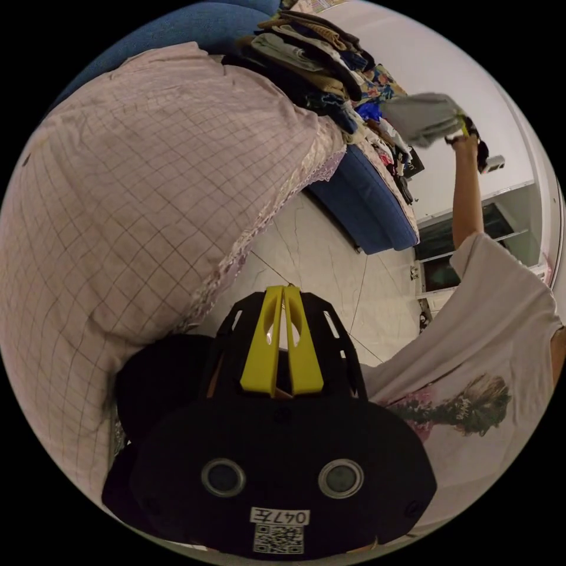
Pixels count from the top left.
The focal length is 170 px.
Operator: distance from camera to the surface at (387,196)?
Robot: 2304mm, roughly.
